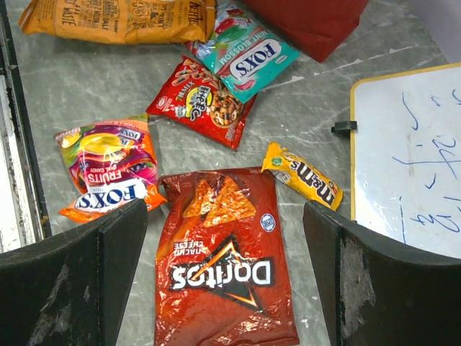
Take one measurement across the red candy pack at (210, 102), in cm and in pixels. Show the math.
Actual size ≈ 13.1 cm
Edge pixels: (165, 84), (245, 117)
Size in the image = √((245 - 165)² + (117 - 84)²) = 87 px
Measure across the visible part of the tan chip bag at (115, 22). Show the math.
Actual size ≈ 28.3 cm
Edge pixels: (19, 22), (214, 22)
Size in the image = 214 - 19 = 195 px
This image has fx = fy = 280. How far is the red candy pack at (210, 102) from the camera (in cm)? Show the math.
Depth = focal length × actual size / size in the image = 280 × 13.1 / 87 = 42.2 cm
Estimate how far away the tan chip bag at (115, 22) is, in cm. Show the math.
Depth = focal length × actual size / size in the image = 280 × 28.3 / 195 = 40.6 cm
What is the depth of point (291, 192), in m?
0.418
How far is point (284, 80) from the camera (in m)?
0.471
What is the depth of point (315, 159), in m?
0.436
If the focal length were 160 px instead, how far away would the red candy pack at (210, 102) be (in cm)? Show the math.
Depth = focal length × actual size / size in the image = 160 × 13.1 / 87 = 24.1 cm
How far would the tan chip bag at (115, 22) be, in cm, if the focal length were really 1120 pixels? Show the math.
Depth = focal length × actual size / size in the image = 1120 × 28.3 / 195 = 162.5 cm
